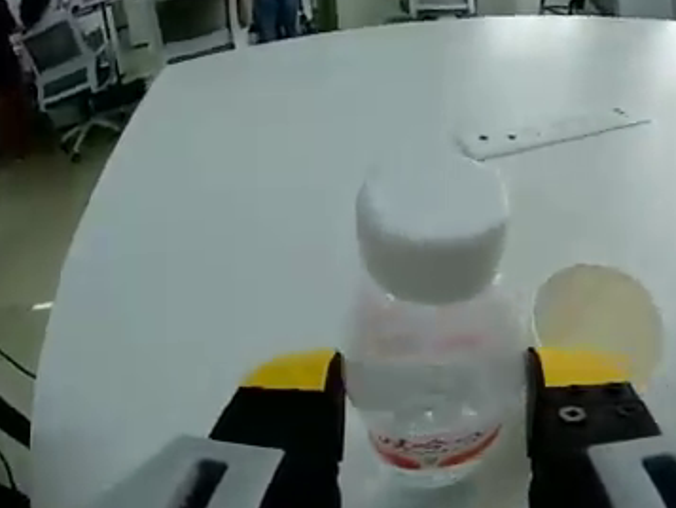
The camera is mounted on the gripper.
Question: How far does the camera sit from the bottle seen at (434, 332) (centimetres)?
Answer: 8.3 centimetres.

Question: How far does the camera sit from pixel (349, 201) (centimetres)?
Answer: 35.5 centimetres.

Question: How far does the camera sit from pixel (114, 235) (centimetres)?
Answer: 36.6 centimetres.

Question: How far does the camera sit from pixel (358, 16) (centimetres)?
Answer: 264.0 centimetres.

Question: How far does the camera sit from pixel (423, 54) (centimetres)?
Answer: 63.6 centimetres.

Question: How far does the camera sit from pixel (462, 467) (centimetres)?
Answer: 14.0 centimetres.

